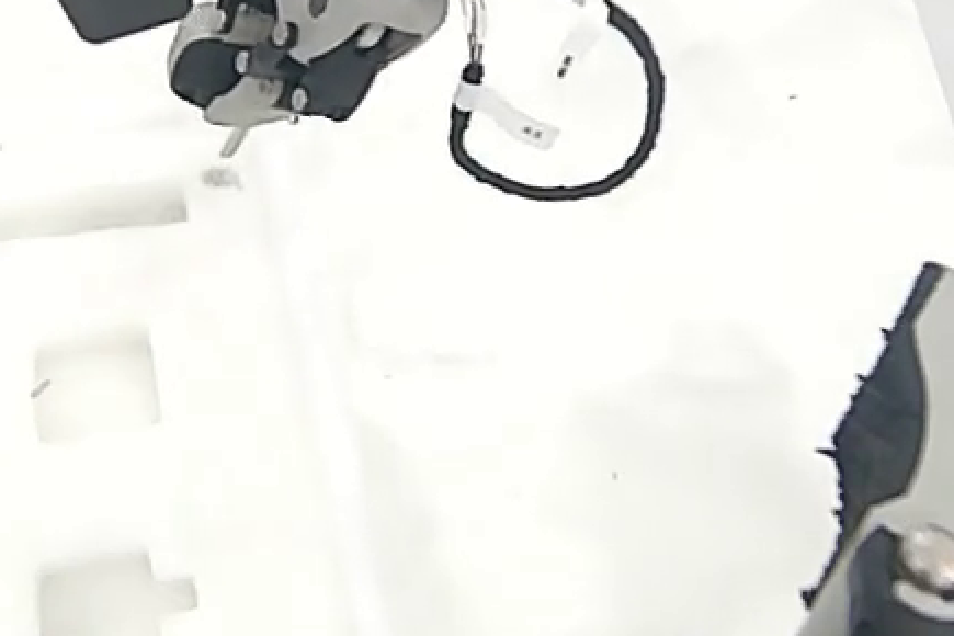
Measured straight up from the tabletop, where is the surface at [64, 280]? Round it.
3 centimetres
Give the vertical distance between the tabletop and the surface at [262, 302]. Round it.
3 centimetres
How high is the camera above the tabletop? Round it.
44 centimetres
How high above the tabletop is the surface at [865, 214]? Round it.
0 centimetres
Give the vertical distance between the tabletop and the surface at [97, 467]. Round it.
3 centimetres
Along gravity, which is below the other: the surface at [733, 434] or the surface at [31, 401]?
the surface at [733, 434]
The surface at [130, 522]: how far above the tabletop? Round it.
3 centimetres
